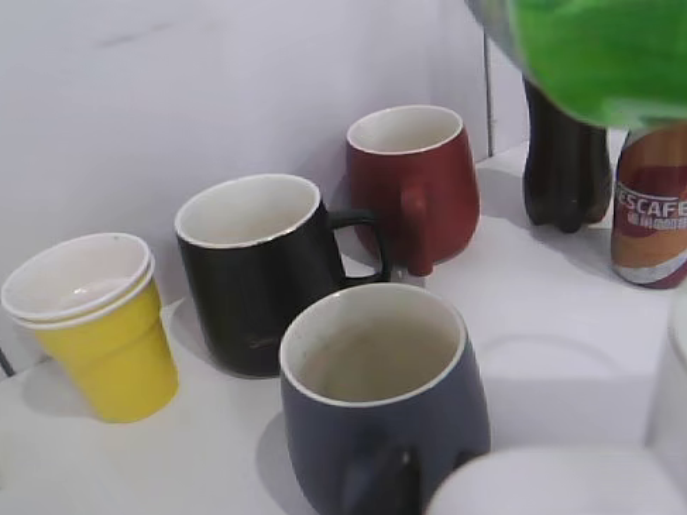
Could you tell me the width of the red mug at [411, 170]? Report lengths in inches. Reply in plain English.
Best guess: 3 inches.
The handle at [349, 217] and the bottle at [567, 179]: which one is nearer to the camera? Reply in plain English.
The nearer one is the handle.
